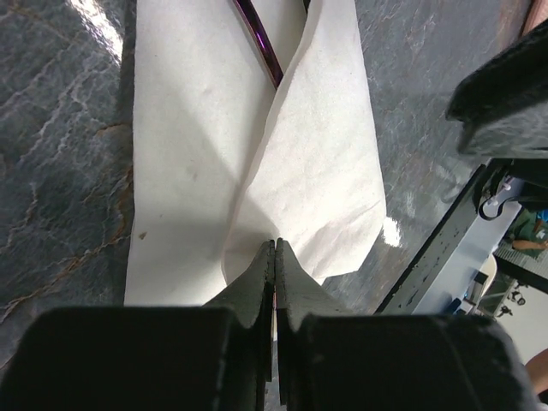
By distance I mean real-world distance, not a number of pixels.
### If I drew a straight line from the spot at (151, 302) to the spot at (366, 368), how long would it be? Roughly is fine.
Roughly 4 in.

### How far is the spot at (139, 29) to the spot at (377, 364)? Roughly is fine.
Roughly 4 in.

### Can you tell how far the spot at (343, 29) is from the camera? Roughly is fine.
Roughly 5 in.

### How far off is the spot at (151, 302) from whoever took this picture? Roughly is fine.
Roughly 5 in.

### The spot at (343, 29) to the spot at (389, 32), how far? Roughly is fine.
Roughly 2 in.

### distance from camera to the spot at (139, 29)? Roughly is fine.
Roughly 3 in.

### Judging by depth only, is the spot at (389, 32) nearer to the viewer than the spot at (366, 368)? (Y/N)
N.

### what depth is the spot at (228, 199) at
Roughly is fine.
Roughly 5 in.

